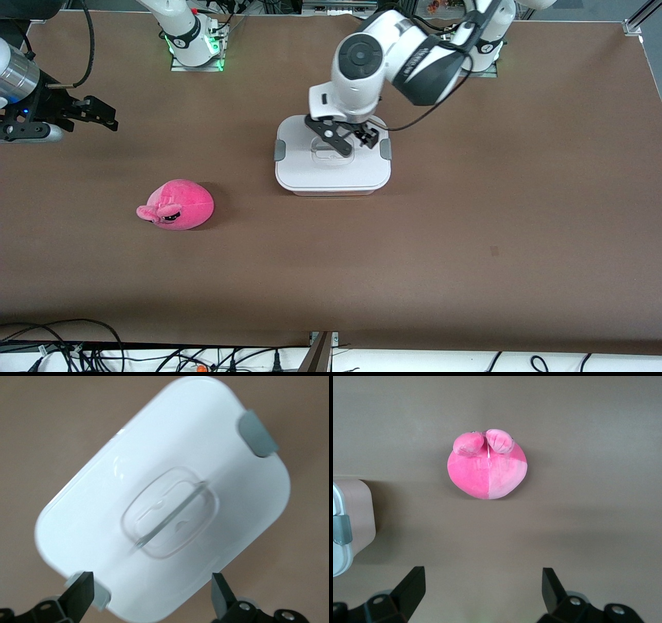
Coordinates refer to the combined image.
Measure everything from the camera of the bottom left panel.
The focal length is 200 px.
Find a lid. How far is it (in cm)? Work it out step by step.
Location: (169, 463)
Endpoints: (107, 443), (224, 566)
Apparent size = √((224 − 107)² + (566 − 443)²) = 170 px
Physical size ≈ 23.6 cm
Distance = focal length × physical size / apparent size = 200 × 23.6 / 170 = 27.8 cm
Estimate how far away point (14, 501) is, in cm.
34.2
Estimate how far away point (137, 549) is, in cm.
27.4
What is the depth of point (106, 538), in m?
0.266
